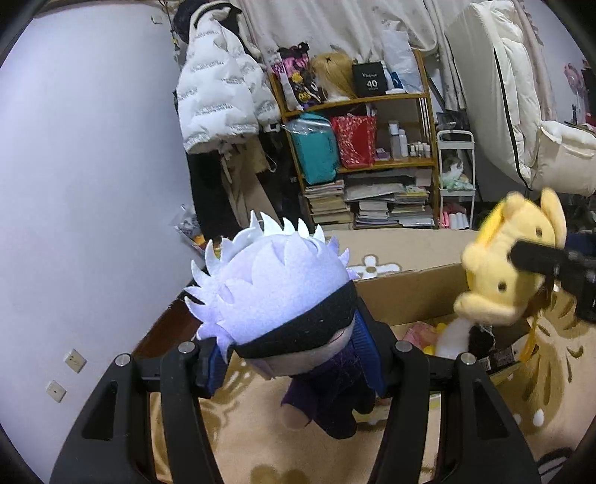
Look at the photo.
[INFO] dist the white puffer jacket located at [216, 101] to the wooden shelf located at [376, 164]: 76 centimetres
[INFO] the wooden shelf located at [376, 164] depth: 100 centimetres
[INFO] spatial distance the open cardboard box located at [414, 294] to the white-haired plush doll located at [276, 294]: 24 centimetres
